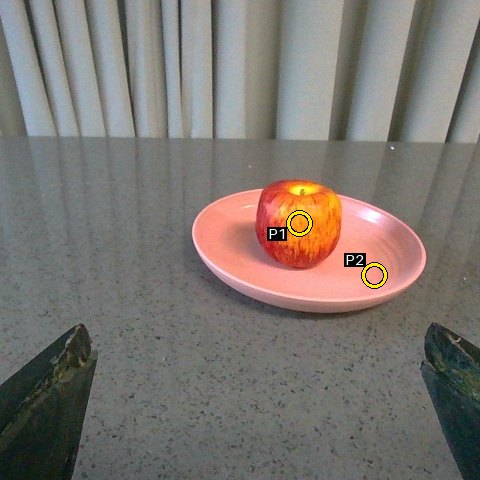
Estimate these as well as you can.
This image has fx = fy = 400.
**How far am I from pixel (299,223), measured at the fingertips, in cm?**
Approx. 21.0 cm

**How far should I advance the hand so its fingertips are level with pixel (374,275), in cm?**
Approx. 19.5 cm

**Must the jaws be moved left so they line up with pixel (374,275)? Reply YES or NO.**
NO

